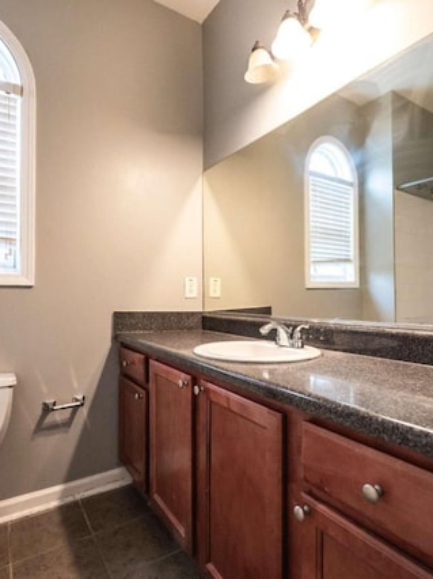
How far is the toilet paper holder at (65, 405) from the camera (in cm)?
169.8
